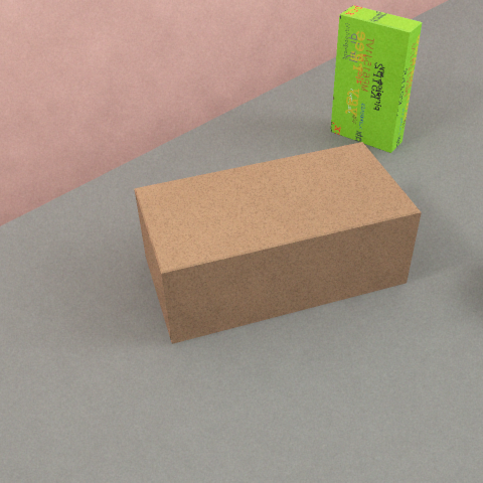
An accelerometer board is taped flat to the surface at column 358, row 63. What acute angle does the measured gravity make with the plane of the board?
0 deg
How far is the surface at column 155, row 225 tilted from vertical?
90 deg
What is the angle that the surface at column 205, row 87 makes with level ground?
90 deg
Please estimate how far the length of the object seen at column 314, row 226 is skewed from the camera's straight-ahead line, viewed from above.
74 deg
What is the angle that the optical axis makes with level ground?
42 deg
